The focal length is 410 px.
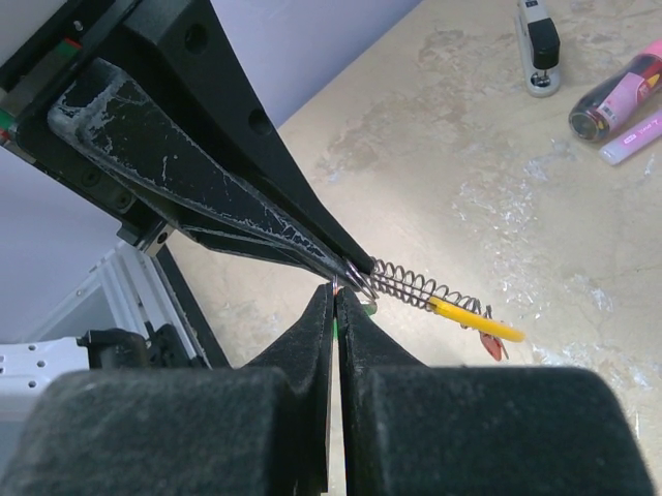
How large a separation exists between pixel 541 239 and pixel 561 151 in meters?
0.112

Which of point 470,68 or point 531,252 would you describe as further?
point 470,68

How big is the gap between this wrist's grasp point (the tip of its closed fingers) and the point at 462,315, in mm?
58

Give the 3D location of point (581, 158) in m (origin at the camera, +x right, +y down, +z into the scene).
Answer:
(0.267, -0.104, 0.440)

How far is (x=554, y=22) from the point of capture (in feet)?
1.745

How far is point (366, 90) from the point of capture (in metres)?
0.609

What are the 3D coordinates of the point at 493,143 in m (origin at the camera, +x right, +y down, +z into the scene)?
(0.189, -0.133, 0.489)

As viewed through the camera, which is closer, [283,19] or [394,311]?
[394,311]

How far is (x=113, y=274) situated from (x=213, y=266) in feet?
0.628

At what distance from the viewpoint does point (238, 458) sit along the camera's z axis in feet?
0.099

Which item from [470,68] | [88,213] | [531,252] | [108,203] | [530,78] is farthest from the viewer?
[88,213]

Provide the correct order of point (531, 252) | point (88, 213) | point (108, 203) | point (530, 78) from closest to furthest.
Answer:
point (108, 203) → point (531, 252) → point (530, 78) → point (88, 213)

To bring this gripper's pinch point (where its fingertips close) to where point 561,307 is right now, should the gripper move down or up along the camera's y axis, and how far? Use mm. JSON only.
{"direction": "down", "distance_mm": 36}

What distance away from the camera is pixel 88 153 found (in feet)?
0.332

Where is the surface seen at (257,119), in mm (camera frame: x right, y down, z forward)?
(-27, -45, 136)

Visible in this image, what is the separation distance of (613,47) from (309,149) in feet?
1.326

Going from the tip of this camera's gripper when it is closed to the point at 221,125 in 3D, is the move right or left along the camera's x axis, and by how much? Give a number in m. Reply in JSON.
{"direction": "left", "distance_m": 0.035}

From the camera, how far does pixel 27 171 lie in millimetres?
507

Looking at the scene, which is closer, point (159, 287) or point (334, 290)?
point (334, 290)

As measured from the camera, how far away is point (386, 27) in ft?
2.197

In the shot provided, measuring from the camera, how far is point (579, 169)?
43.6 cm

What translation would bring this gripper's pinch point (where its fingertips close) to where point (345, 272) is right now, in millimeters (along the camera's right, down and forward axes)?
(4, -8, 17)

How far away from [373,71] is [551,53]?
25.9cm

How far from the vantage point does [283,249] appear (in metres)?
0.174

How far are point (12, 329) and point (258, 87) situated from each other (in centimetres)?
54.2

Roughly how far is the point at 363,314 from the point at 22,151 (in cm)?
10.0

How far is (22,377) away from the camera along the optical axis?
322 millimetres
